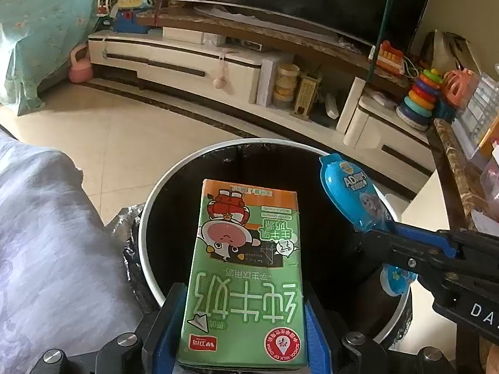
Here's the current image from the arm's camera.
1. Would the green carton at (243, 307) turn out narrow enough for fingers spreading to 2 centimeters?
no
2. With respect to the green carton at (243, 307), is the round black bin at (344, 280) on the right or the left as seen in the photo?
right
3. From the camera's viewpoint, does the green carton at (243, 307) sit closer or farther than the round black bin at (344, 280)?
closer
